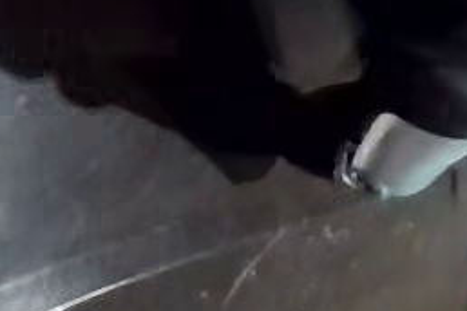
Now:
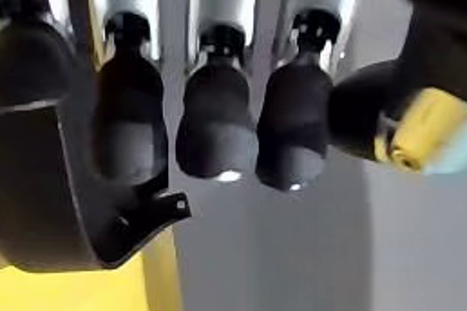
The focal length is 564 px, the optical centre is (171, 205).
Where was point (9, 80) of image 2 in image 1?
moved
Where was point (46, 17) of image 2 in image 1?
moved
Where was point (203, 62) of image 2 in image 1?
moved
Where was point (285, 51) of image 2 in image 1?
moved
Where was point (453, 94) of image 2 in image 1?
on the gripper
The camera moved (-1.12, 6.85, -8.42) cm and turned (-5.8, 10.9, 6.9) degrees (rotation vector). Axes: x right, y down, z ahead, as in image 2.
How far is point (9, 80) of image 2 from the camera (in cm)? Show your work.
In image 1: it moved, so can't triangulate
Depth ≈ 10.9 cm
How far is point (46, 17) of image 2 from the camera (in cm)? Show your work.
In image 1: it moved, so can't triangulate
Depth ≈ 11.1 cm
